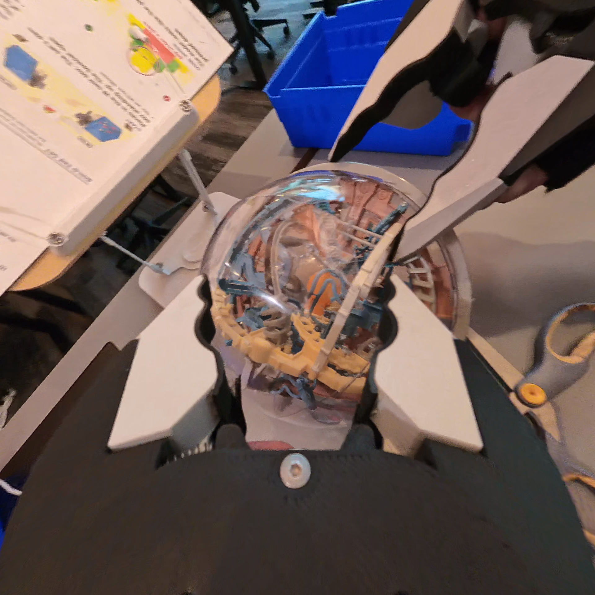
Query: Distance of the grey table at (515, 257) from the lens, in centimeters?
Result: Estimated at 27.7 cm.
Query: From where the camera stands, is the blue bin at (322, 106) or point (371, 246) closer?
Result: The nearer one is point (371, 246).
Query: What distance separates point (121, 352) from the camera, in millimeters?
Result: 81 mm, roughly.
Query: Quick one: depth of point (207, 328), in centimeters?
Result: Approximately 10.2 cm.
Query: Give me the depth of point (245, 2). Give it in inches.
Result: 79.3 in, roughly.
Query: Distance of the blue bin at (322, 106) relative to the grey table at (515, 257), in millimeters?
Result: 324 mm
